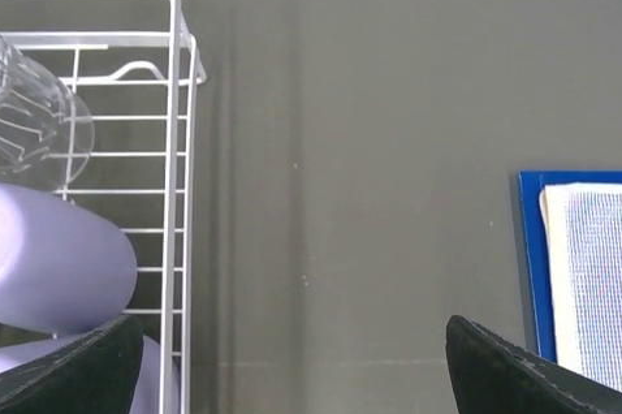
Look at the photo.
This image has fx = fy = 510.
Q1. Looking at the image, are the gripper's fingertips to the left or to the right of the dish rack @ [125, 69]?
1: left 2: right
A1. 2

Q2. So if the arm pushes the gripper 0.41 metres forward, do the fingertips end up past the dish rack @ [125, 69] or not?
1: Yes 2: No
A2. 1

